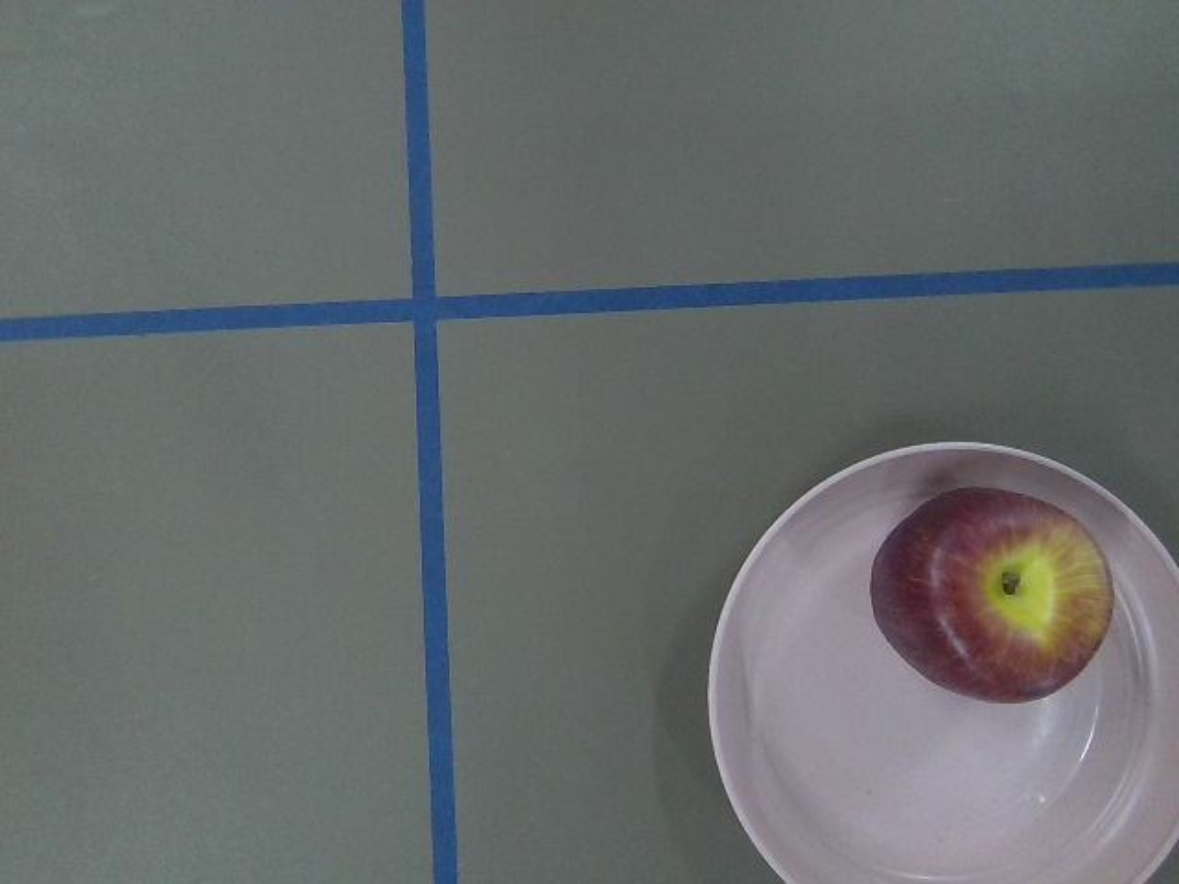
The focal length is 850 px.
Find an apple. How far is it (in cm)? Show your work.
Pixel: (992, 584)
Edge pixels: (945, 685), (1038, 499)
Size in the image = sqrt((1038 - 945)^2 + (685 - 499)^2) = 208 px
Physical size: about 7.5 cm
Distance from the camera = focal length * physical size / size in the image = 850 * 7.5 / 208 = 30.6 cm
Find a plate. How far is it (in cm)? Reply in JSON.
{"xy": [874, 774], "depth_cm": 35.5}
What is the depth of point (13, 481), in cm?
37.5
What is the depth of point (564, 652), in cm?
36.7
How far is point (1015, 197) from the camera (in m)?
0.38
